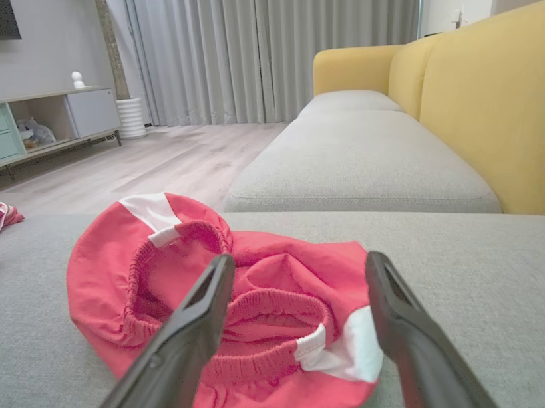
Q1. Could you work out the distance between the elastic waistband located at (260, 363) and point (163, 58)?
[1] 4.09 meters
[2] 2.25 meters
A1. [1] 4.09 meters

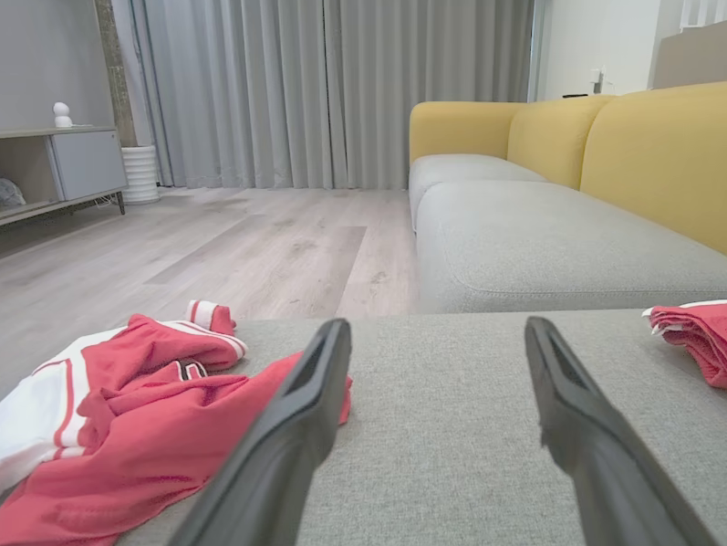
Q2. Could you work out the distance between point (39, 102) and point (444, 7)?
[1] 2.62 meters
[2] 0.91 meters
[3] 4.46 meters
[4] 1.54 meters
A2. [1] 2.62 meters

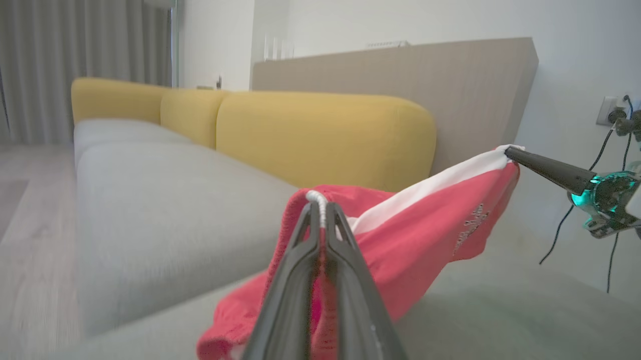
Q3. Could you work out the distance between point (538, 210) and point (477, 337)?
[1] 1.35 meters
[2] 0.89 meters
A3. [2] 0.89 meters

